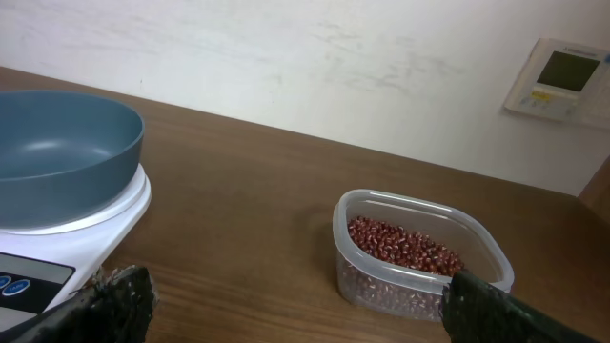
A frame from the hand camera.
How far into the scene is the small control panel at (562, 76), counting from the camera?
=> 0.528 metres
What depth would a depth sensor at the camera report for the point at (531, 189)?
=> 0.629 metres
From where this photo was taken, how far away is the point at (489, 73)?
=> 0.543 metres
